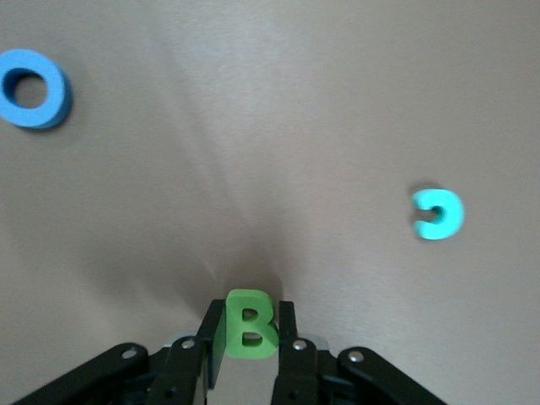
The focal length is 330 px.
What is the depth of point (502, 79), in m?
0.162
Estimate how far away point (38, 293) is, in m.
0.155
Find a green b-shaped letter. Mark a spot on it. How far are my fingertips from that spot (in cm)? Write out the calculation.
Where the fingertips would meet: at (252, 329), depth ≈ 16.4 cm
Green b-shaped letter: at (250, 310), depth ≈ 15.4 cm
Ahead = object depth - fingertip depth = 15.4 - 16.4 = -1.0 cm
Right of the fingertips ≈ 0.0 cm
Down from the fingertips ≈ -1.3 cm
Total distance = √(ahead² + right² + down²) = √((-1.0)² + 0.0² + (-1.3)²) = 1.6 cm
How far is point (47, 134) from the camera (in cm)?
14.8
